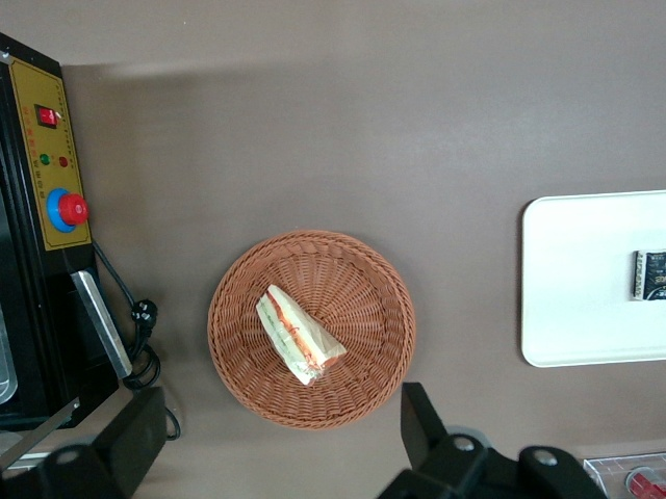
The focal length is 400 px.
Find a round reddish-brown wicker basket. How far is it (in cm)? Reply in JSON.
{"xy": [354, 280], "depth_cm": 59.6}
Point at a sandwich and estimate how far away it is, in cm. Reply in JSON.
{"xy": [297, 335], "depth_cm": 52.7}
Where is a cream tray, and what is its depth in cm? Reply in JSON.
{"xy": [571, 280], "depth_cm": 61.6}
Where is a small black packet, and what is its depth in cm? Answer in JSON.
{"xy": [647, 276], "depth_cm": 59.5}
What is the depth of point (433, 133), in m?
0.583
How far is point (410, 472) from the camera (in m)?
0.087
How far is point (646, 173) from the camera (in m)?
0.594
